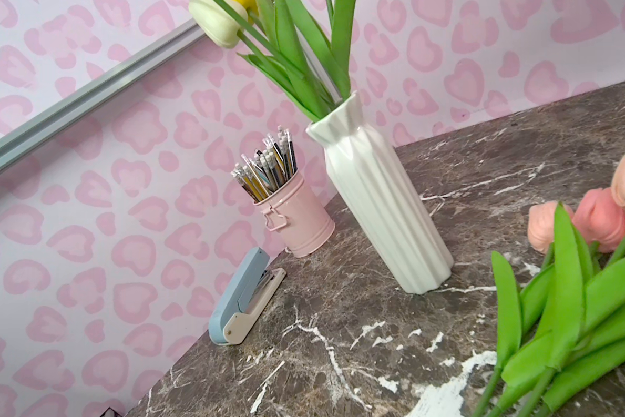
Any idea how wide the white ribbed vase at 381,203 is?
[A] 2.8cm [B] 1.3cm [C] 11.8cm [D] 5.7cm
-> [D] 5.7cm
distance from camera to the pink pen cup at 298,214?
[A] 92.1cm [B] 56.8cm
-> [B] 56.8cm
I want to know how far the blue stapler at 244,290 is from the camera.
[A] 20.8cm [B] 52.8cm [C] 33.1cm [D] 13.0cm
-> [B] 52.8cm
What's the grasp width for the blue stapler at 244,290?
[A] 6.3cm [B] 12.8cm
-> [A] 6.3cm
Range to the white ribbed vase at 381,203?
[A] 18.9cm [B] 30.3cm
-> [B] 30.3cm
